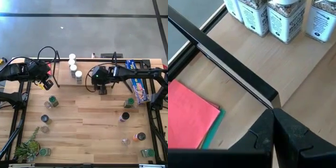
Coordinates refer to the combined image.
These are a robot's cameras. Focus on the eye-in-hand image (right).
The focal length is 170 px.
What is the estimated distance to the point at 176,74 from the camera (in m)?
0.364

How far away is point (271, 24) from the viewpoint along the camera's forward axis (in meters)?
0.274

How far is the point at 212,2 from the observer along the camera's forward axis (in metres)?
1.436

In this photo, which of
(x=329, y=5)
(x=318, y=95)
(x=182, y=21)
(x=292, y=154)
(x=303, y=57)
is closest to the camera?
(x=292, y=154)

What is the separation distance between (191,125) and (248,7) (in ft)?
0.733

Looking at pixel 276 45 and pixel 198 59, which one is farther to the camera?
pixel 198 59

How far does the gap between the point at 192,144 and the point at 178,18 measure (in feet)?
0.710

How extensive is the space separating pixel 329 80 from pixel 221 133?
222 millimetres

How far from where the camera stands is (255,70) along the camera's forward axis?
29.6cm

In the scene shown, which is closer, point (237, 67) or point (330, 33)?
point (237, 67)

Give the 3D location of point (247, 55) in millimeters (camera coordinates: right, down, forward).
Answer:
(-8, -50, 306)

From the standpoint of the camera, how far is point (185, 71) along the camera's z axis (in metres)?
0.368

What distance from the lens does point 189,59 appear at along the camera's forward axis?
1.204ft

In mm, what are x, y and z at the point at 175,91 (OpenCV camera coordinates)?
(-150, 15, 343)

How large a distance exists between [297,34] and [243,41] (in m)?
0.095

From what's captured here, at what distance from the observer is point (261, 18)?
0.262 meters

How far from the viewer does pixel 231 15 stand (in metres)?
0.335
